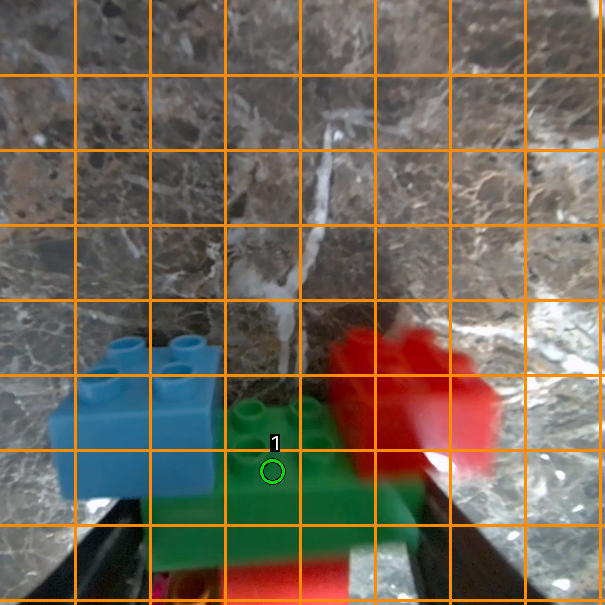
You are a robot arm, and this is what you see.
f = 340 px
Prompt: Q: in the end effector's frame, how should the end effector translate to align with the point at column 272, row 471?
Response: left: 0.1 cm; up: 1.9 cm

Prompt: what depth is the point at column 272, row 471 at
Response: approximately 7.8 cm

